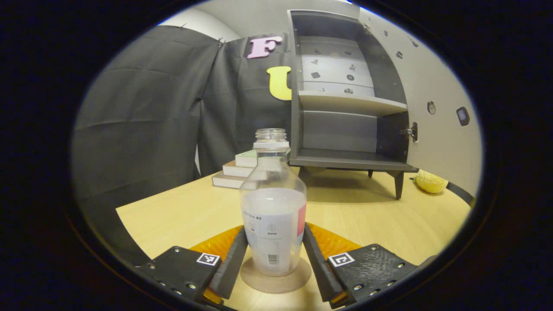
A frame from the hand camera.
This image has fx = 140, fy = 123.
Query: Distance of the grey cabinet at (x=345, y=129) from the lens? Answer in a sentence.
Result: The grey cabinet at (x=345, y=129) is at a depth of 0.546 meters.
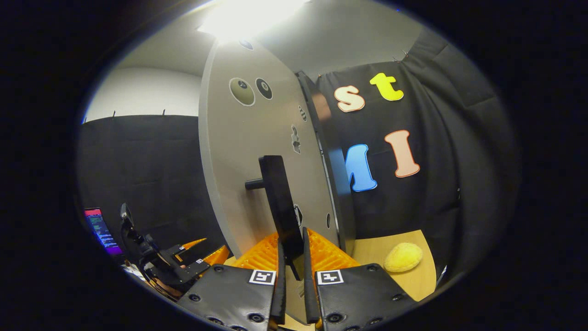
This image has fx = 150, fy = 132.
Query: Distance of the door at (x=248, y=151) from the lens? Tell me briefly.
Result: The door at (x=248, y=151) is at a depth of 0.123 meters.
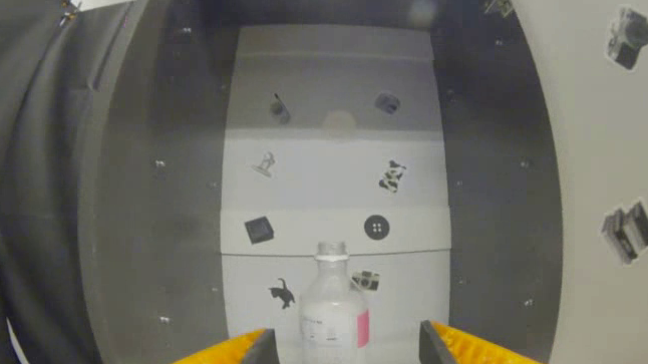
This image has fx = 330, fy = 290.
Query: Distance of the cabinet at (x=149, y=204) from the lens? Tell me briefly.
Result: The cabinet at (x=149, y=204) is at a depth of 0.260 meters.
